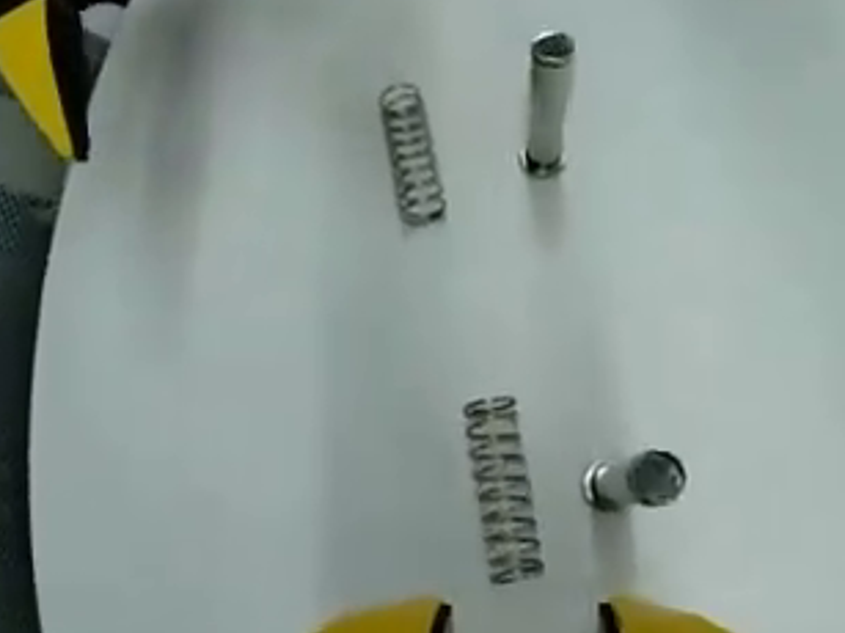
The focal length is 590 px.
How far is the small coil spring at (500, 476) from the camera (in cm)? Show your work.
Physical size ≈ 5.2 cm
Opposite edges: (488, 400), (518, 580)
Size in pixels = √((518 - 488)² + (580 - 400)²) = 182 px
Distance from the camera = focal length × physical size / size in pixels = 590 × 5.2 / 182 = 16.9 cm
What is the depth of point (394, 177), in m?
0.190
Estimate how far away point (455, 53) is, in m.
0.205
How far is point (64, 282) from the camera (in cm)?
18.3
